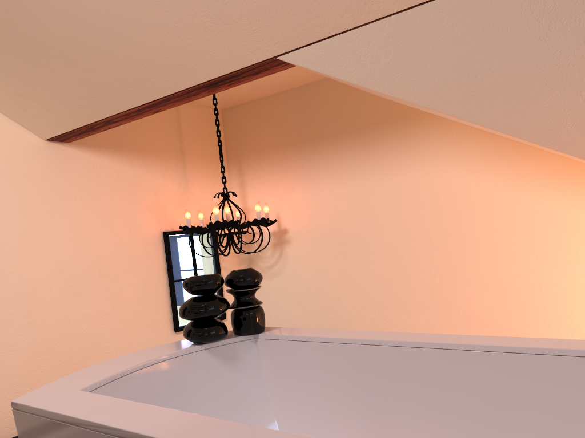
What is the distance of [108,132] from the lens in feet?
9.56

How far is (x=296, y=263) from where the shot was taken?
3.38 m

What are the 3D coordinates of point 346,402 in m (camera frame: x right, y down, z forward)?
(0.15, 0.45, 1.41)

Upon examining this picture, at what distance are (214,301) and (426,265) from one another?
5.51ft

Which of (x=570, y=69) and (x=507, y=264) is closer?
(x=570, y=69)

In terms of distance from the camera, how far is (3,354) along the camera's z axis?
7.72ft

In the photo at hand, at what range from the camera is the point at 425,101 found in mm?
1600

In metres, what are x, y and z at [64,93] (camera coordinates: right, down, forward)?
(-0.98, -0.63, 2.18)

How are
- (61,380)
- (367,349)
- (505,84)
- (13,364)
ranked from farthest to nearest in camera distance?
(13,364), (505,84), (367,349), (61,380)

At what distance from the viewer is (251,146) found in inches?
140

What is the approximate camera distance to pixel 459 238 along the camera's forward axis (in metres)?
2.73

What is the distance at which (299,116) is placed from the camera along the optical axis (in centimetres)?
329

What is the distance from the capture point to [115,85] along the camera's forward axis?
80.7 inches

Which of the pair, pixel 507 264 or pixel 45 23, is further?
pixel 507 264

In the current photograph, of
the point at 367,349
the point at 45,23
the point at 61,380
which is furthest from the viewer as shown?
the point at 45,23

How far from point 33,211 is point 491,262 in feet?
7.67

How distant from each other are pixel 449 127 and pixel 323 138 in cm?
80

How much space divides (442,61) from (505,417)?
996 millimetres

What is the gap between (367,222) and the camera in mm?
3041

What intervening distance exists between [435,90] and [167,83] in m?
1.02

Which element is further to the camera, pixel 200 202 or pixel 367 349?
pixel 200 202

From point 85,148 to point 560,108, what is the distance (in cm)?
233

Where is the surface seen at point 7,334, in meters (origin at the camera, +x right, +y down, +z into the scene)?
(-1.34, 0.45, 2.37)
